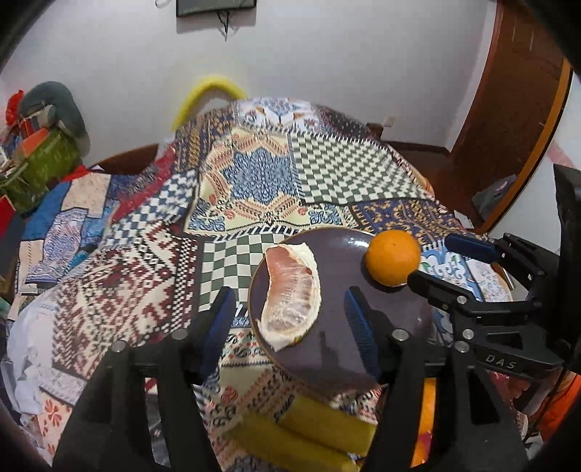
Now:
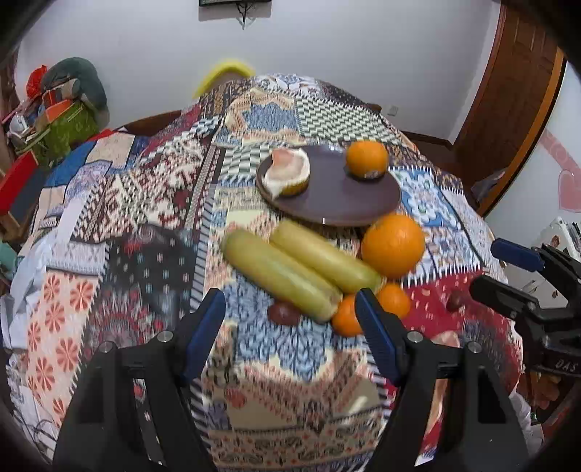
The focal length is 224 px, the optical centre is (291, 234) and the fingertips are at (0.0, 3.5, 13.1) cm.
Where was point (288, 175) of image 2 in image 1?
[292, 318]
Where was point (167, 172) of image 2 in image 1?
[132, 301]
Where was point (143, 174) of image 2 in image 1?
[106, 298]
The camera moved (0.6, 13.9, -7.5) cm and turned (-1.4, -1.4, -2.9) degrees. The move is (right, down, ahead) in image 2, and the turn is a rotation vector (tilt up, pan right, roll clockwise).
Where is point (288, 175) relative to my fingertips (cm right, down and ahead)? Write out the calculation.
Match in image 1: (292, 318)
Lens distortion: small
Corrected for the turn = (292, 318) rotated by (1.4, 1.4, 2.9) degrees = (293, 312)
Parallax in y = 312 − 175 = 137 px
Pixels from centre = 312 − 234 = 78 px
Depth = (focal length × move down − pixels from centre × move ahead) / parallax = (224 × 13.9 − 78 × (-7.5)) / 137 = (3113.6 − (-585)) / 137 = 3698.6 / 137 = 27.0 cm
Right of the camera ≈ -0.4 cm
Down from the camera ≈ -7.3 cm
From the fingertips = (right, down, depth) − fingertips = (-0.4, -7.3, 27.0) − (0.0, 3.5, 13.1) = (-0.4, -10.8, 13.9) cm
Would the fingertips close on that exact spot? no
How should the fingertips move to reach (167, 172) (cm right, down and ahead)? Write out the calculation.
Match in image 1: (132, 301)
Lens distortion: too large to triangulate
Depth ≈ 26.0 cm
Right of the camera ≈ -16.7 cm
Down from the camera ≈ -8.4 cm
From the fingertips = (right, down, depth) − fingertips = (-16.7, -8.4, 26.0) − (0.0, 3.5, 13.1) = (-16.7, -11.9, 12.9) cm
Would the fingertips close on that exact spot? no
